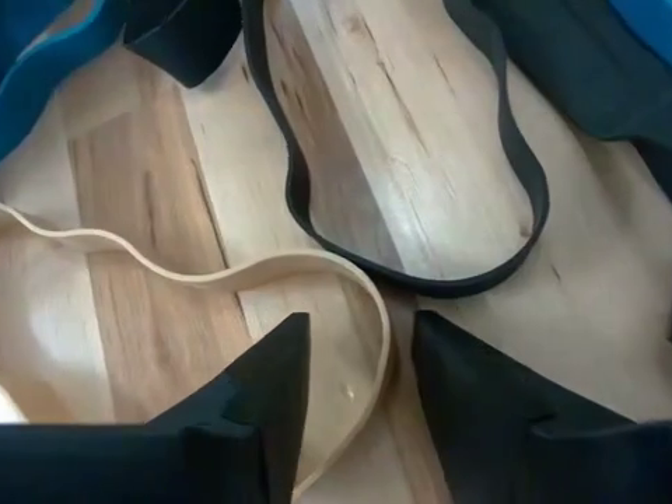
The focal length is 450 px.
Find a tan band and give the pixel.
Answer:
(142, 286)

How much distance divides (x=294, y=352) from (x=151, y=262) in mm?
51

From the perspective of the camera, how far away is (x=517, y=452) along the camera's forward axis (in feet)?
0.201

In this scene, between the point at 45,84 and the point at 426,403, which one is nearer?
the point at 426,403

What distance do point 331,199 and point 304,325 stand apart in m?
0.034

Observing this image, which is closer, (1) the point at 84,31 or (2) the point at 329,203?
(2) the point at 329,203

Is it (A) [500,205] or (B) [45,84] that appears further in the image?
(B) [45,84]

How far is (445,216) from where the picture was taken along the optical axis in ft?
0.354

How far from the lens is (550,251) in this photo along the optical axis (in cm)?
10.2

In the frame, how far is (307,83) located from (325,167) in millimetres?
28

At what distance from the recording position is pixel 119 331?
119 mm

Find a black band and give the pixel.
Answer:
(408, 154)

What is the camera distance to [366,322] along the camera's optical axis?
105 millimetres

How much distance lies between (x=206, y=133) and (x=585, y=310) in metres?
0.107

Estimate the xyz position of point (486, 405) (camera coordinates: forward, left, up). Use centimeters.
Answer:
(7.0, -2.3, -2.4)

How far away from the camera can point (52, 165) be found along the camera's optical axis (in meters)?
0.140

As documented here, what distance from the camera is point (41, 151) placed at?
142 mm

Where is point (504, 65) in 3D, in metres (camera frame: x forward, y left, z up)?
(0.109, -0.040, 0.045)

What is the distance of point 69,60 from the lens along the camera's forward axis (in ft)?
0.476
